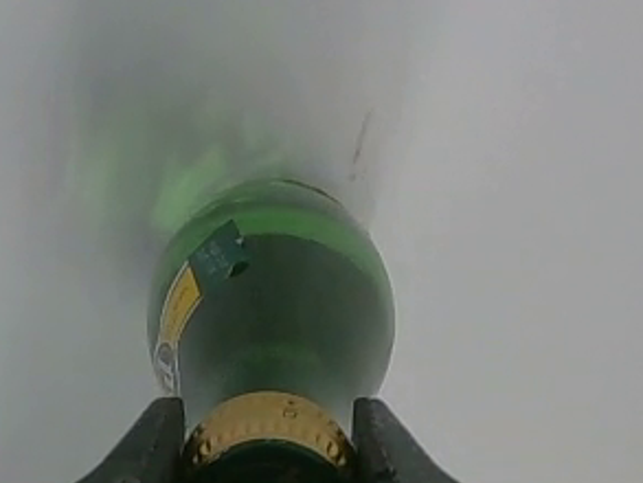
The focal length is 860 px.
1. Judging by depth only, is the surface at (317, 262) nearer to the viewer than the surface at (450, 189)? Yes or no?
yes
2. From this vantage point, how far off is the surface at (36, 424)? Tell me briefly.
Close to 0.303 m.
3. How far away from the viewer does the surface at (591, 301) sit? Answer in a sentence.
I'd say 0.313 m.
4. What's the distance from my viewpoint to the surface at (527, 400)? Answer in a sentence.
I'd say 0.317 m.
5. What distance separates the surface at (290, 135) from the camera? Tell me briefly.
0.295 m from the camera.
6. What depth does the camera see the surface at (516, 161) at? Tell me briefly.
Around 0.303 m.
